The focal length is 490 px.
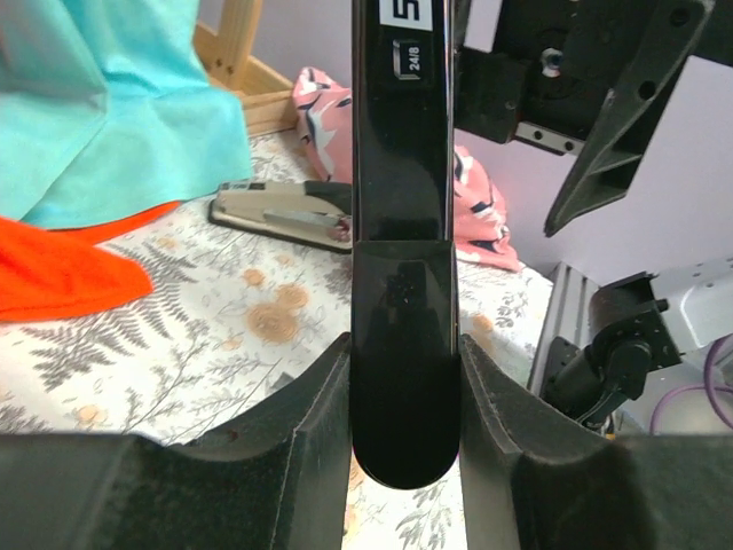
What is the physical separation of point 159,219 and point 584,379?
0.42 meters

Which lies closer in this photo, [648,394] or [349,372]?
[349,372]

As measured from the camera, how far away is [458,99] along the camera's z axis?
30.3 cm

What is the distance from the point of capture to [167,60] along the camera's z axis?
1.884 feet

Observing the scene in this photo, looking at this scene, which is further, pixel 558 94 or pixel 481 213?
pixel 481 213

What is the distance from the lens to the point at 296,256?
20.21 inches

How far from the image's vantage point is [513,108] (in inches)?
11.29

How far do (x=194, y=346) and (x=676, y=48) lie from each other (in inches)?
14.15

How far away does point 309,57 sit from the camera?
78.3cm

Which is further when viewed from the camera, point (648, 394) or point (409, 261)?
point (648, 394)

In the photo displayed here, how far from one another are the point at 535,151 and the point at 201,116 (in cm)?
45.1

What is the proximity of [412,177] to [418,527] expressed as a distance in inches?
11.71

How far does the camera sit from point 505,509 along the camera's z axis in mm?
66

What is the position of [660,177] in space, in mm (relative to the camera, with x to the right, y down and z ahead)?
(407, -136, 643)

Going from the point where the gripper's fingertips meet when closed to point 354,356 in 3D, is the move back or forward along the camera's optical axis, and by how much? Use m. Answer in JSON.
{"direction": "back", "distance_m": 0.026}

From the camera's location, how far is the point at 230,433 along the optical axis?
7.7 cm

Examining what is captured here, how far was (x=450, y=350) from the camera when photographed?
4.75 inches

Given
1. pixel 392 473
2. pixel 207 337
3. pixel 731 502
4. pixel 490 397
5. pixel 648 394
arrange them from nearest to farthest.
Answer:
pixel 731 502
pixel 490 397
pixel 392 473
pixel 207 337
pixel 648 394

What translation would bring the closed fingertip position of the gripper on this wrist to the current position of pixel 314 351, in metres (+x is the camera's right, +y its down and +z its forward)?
(-0.057, 0.045, 0.280)

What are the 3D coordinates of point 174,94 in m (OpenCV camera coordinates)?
(-0.201, -0.191, 0.544)

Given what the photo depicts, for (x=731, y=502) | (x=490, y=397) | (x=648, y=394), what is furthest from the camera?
(x=648, y=394)

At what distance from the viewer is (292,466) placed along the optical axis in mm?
70

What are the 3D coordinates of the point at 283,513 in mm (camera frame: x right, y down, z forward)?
(-11, 31, 65)

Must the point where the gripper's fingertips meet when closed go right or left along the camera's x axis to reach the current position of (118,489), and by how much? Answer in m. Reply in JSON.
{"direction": "left", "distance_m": 0.030}

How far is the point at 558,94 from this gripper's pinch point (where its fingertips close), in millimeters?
209

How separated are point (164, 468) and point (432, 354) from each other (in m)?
0.09

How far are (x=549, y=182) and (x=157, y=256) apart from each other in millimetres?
541
